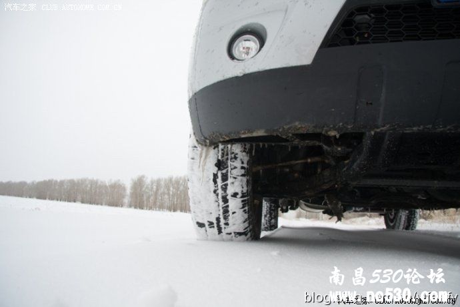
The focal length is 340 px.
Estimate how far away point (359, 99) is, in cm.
83.7
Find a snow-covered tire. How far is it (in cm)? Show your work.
Position in the image: (223, 193)
Opposite edges: (192, 134), (235, 239)
Apparent size = sqrt((235 - 192)**2 + (239 - 134)**2) = 113 px
True size ~ 42.5 cm
Distance = focal length * true size / apparent size = 340 * 42.5 / 113 = 127.9 cm
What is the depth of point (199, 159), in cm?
127.7
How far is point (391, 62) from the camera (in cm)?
82.0
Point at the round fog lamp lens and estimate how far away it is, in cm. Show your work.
Position in the image: (245, 47)
Opposite edges: (232, 55), (259, 40)
Apparent size = sqrt((259 - 232)**2 + (55 - 40)**2) = 31 px
True size ~ 8.3 cm
Distance = focal length * true size / apparent size = 340 * 8.3 / 31 = 91.0 cm
